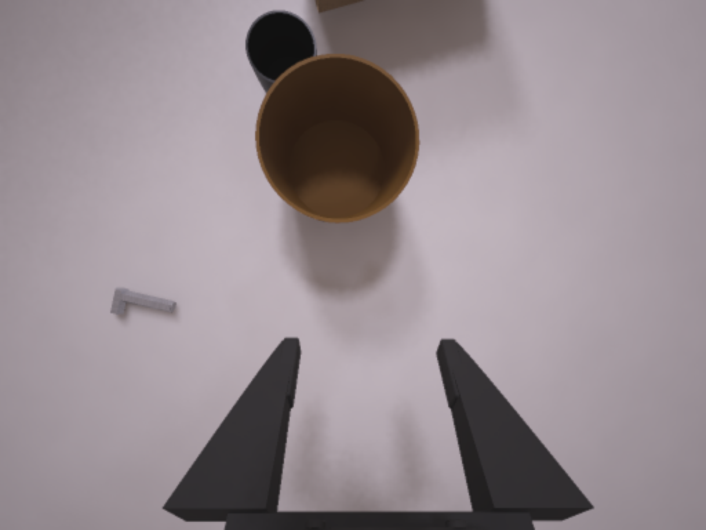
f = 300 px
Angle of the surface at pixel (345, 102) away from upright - 7 degrees
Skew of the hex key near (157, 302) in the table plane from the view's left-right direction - 14 degrees
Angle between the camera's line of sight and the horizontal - 84 degrees
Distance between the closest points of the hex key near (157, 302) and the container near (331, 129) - 12.4 cm
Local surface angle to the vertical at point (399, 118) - 4 degrees
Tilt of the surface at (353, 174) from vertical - 90 degrees
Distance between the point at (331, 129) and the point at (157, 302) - 19.0 cm
